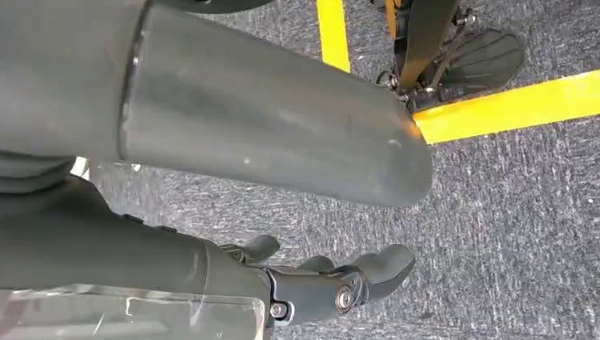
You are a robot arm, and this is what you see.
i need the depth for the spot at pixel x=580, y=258 Maybe 17.3 inches.
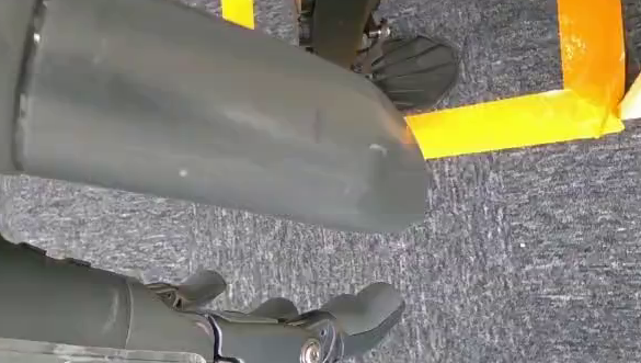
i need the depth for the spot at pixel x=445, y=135 Maybe 22.7 inches.
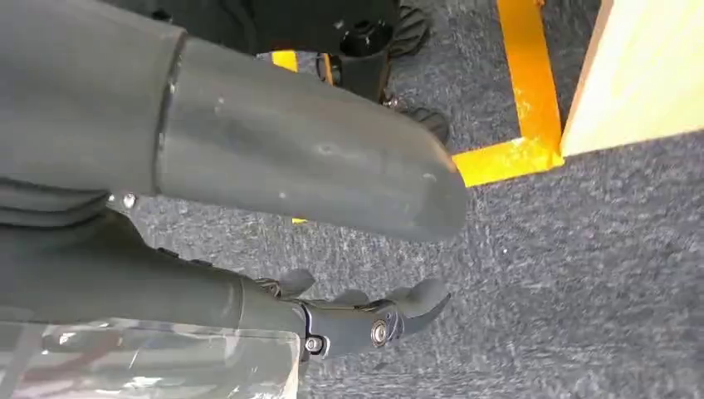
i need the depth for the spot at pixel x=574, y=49 Maybe 20.6 inches.
